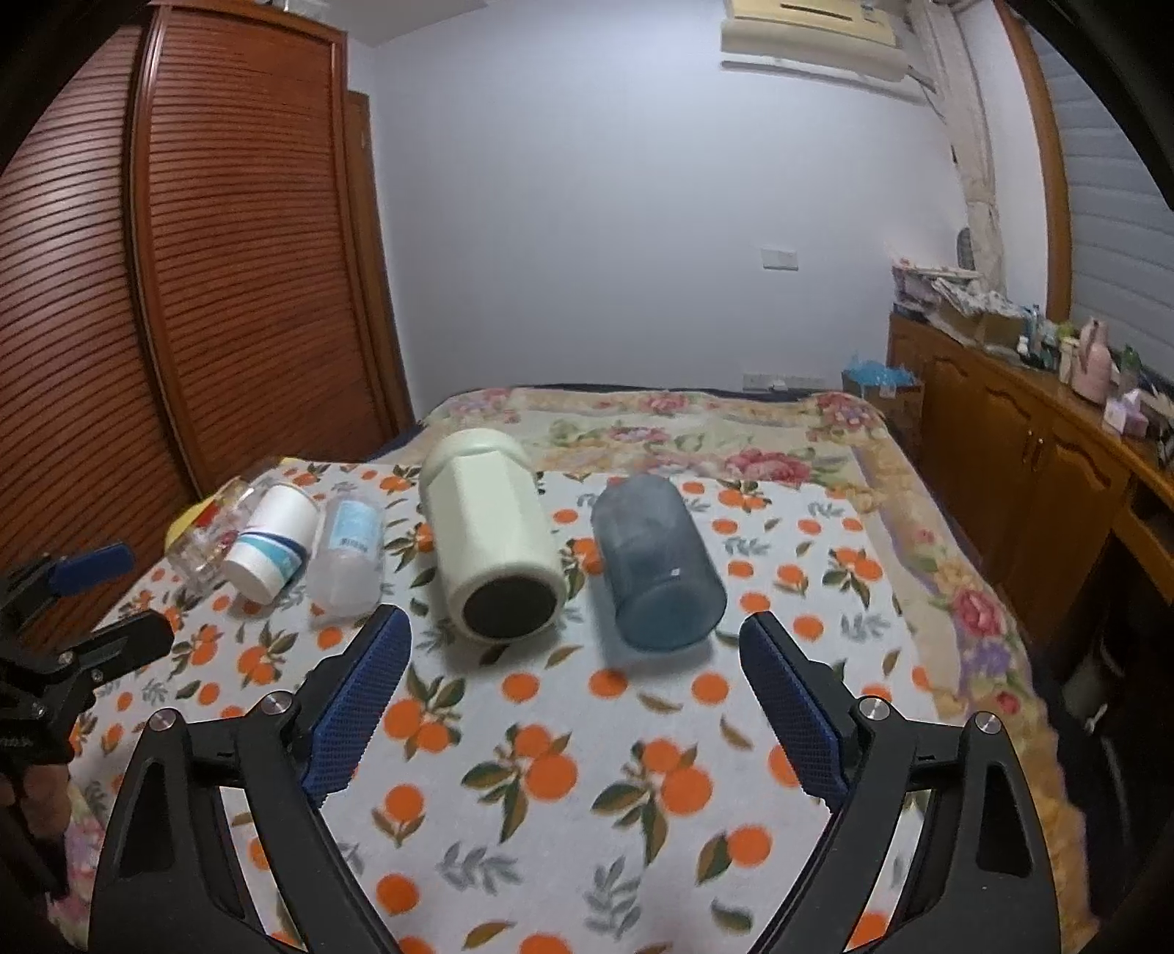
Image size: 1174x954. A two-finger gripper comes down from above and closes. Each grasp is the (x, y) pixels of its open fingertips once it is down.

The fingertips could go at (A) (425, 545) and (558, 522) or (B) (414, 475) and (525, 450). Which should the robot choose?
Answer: A

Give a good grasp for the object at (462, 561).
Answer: [[423, 541], [555, 506]]

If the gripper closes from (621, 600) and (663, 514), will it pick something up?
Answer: No

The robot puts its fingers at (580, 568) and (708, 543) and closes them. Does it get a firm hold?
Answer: Yes

